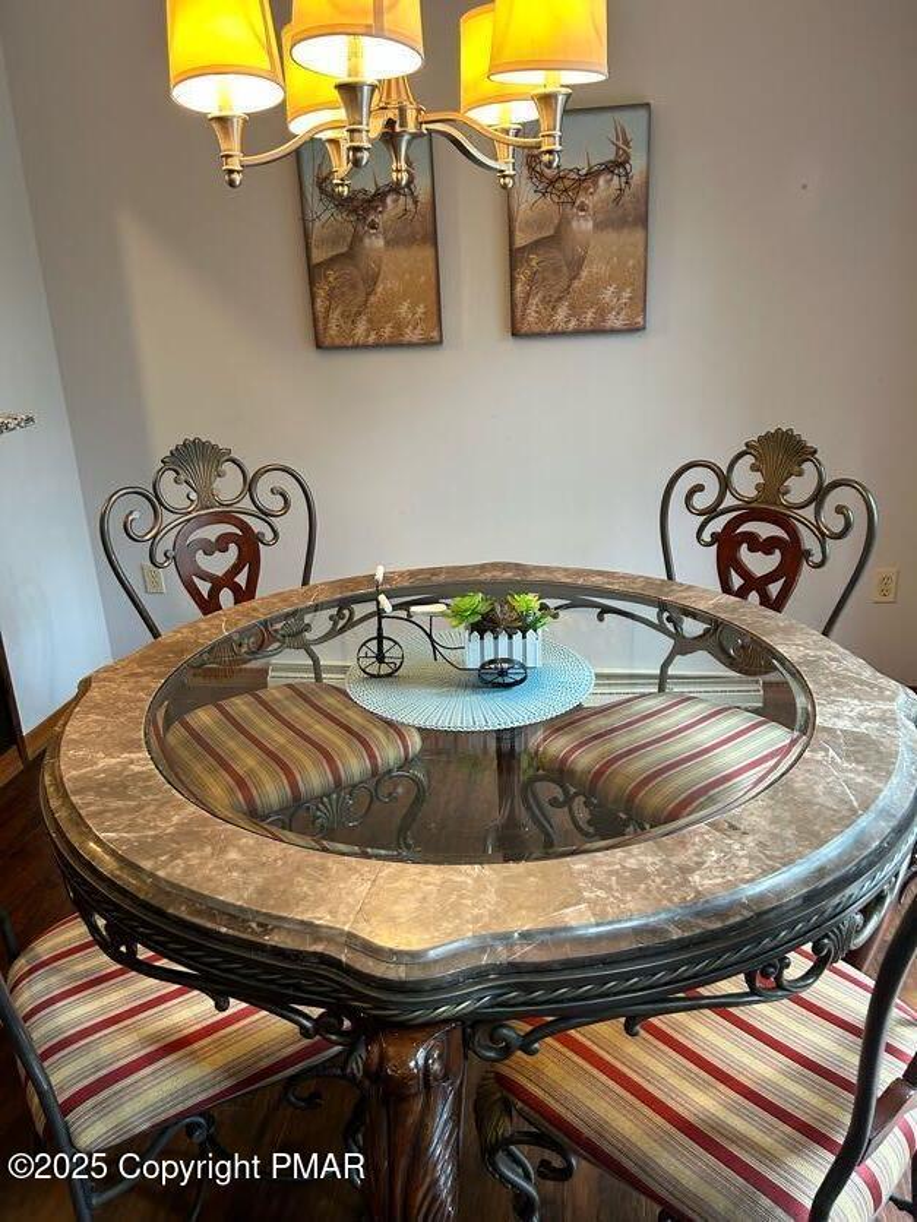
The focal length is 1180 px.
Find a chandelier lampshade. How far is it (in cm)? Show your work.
Location: (309, 95)
Edge pixels: (284, 27), (322, 133)
Apparent size = sqrt((322 - 284)^2 + (133 - 27)^2) = 113 px
Real size ≈ 16.7 cm
Depth = focal length * real size / apparent size = 1180 * 16.7 / 113 = 174.4 cm
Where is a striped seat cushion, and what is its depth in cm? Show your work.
Location: (138, 1040)
Edge pixels: (15, 1004), (331, 1054)
Apparent size = sqrt((331 - 15)^2 + (1054 - 1004)^2) = 320 px
Real size ≈ 39.6 cm
Depth = focal length * real size / apparent size = 1180 * 39.6 / 320 = 146.0 cm
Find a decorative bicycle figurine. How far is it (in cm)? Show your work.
Location: (392, 649)
Edge pixels: (376, 629), (525, 678)
Apparent size = sqrt((525 - 376)^2 + (678 - 629)^2) = 157 px
Real size ≈ 25.3 cm
Depth = focal length * real size / apparent size = 1180 * 25.3 / 157 = 190.2 cm
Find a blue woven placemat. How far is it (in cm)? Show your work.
Location: (467, 696)
Edge pixels: (350, 693), (593, 684)
Apparent size = sqrt((593 - 350)^2 + (693 - 684)^2) = 243 px
Real size ≈ 36.4 cm
Depth = focal length * real size / apparent size = 1180 * 36.4 / 243 = 176.8 cm
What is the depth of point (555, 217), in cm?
272.8
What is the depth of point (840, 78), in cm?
256.6
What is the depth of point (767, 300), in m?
2.75
